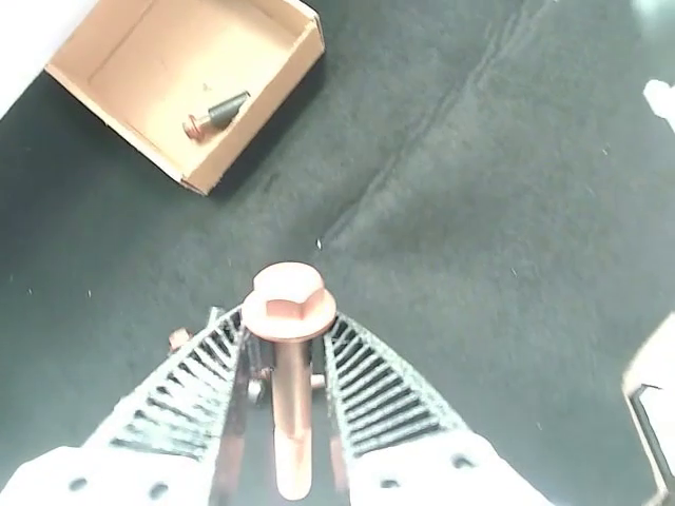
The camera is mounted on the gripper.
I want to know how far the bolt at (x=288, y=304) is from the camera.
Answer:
Around 11.3 centimetres.
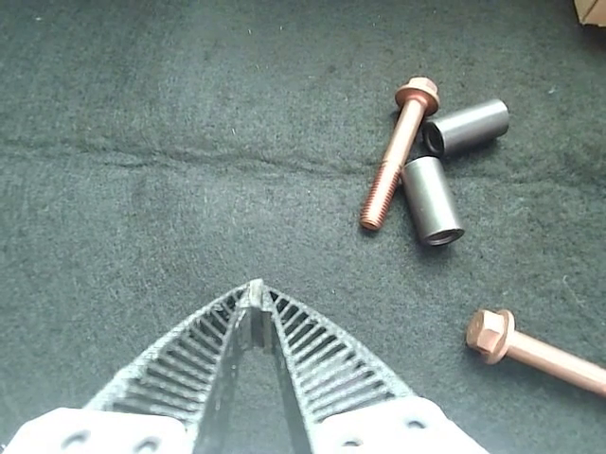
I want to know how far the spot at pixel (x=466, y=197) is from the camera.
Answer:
Around 18.2 centimetres.
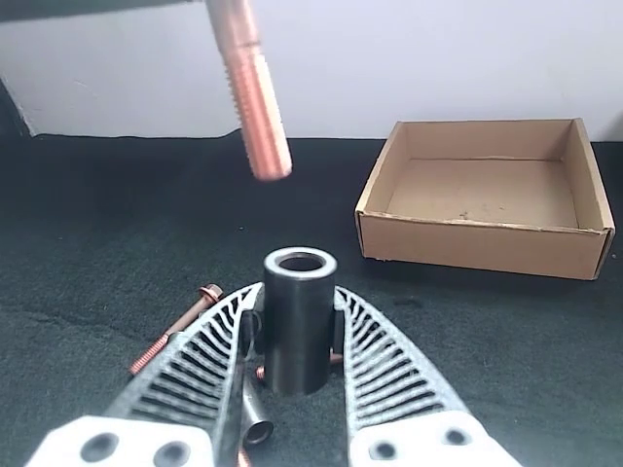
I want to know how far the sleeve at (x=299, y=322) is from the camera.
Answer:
Around 11.7 centimetres.
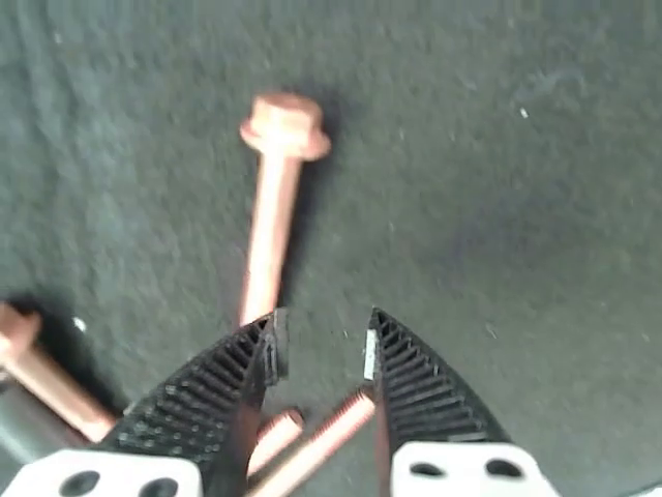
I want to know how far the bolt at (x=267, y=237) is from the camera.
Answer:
Around 12.8 centimetres.
